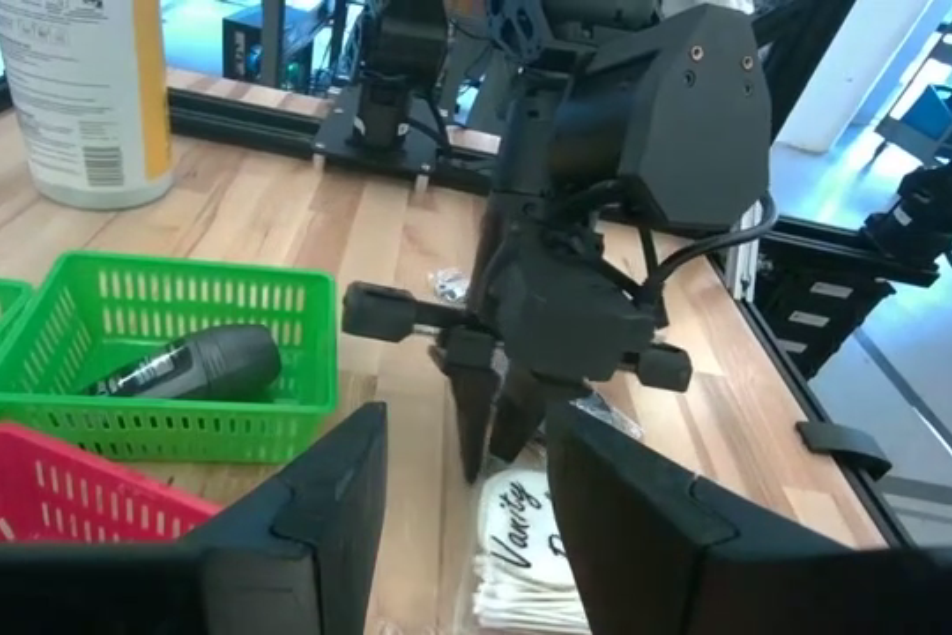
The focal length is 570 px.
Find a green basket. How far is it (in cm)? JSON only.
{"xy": [115, 306], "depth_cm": 33.6}
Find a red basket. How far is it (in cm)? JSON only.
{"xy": [22, 491], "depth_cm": 23.9}
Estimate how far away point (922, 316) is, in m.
2.606
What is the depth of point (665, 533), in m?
0.064
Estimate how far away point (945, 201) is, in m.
0.600
